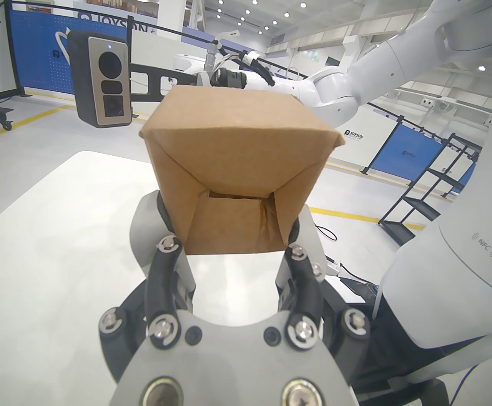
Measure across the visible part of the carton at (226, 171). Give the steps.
Actual span ~ 7.5 cm
Edges: (153, 168), (318, 177)
Apparent span = sqrt((318 - 153)**2 + (177 - 168)**2) = 165 px
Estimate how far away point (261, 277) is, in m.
0.365
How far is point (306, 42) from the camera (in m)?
4.792
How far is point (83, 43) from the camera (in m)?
0.114
